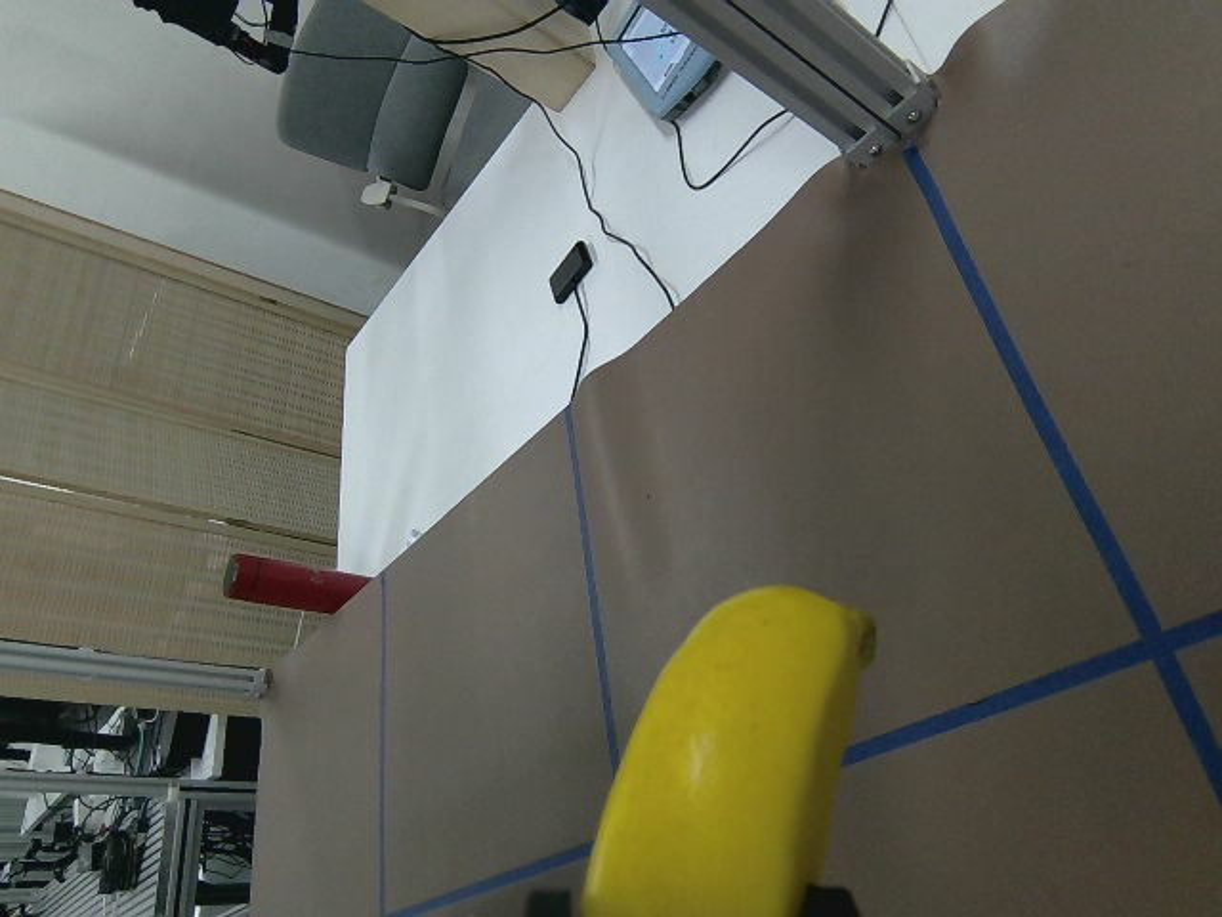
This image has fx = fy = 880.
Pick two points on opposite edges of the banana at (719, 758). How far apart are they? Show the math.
True size ≈ 3.7 cm
Opposite edges: (632, 738), (835, 786)
Size in pixels = √((835 - 632)² + (786 - 738)²) = 209 px
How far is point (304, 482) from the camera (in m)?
2.219
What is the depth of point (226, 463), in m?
2.113
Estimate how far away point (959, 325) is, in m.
0.537
